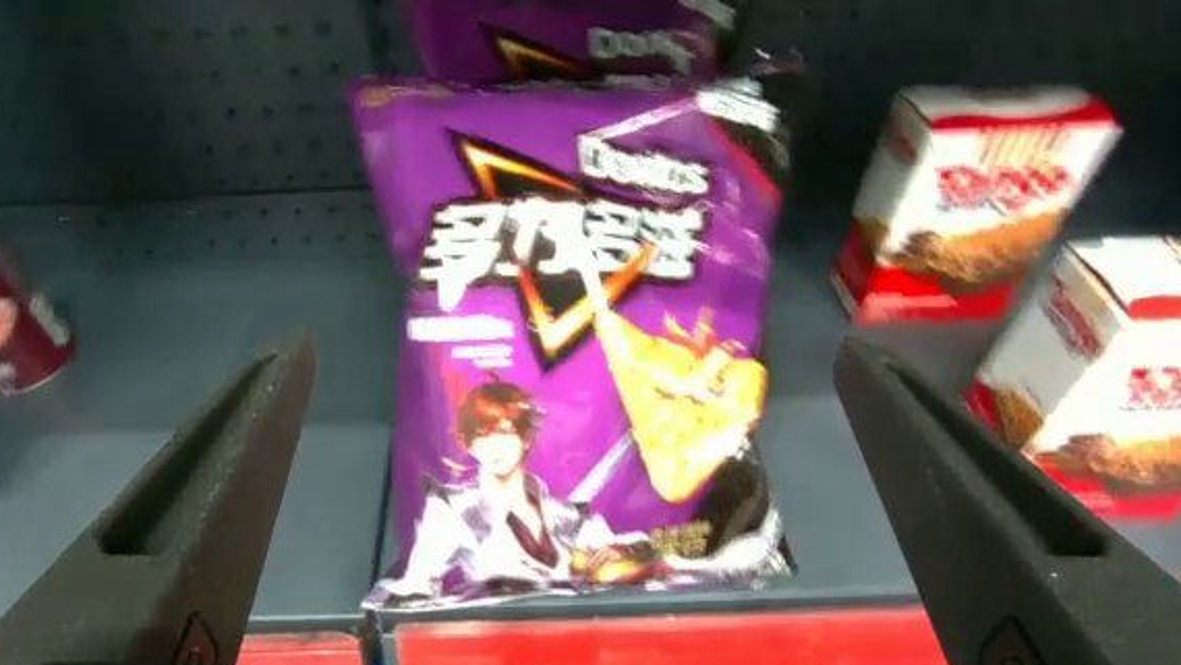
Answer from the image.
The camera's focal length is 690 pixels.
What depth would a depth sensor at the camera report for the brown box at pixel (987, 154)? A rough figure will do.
The brown box at pixel (987, 154) sits about 37 centimeters away.
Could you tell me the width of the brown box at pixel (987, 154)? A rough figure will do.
Probably around 12 centimeters.
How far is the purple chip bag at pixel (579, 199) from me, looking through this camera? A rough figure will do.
It's 27 centimeters away.
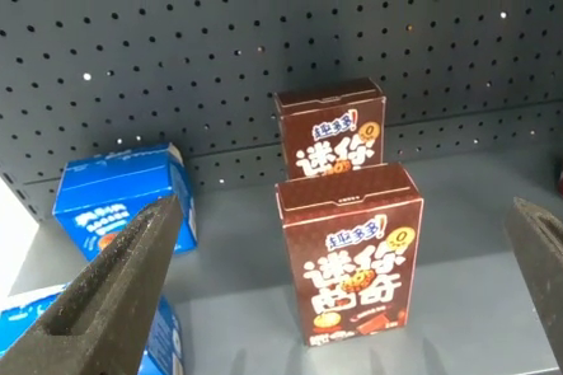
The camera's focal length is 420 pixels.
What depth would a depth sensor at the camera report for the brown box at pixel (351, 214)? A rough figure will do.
The brown box at pixel (351, 214) sits about 28 centimeters away.
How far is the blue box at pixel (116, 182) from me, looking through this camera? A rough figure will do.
It's 42 centimeters away.
